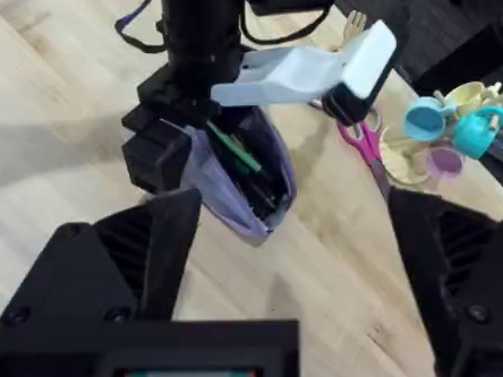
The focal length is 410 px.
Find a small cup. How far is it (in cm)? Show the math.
Position in the image: (425, 120)
Edge pixels: (416, 139), (436, 99)
Span in the image = sqrt((436 - 416)**2 + (139 - 99)**2) = 45 px
Real span ~ 6.0 cm
Depth = focal length * real span / span in the image = 410 * 6.0 / 45 = 54.7 cm
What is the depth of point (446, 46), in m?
2.07
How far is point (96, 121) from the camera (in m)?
0.49
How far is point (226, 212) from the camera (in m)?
0.47
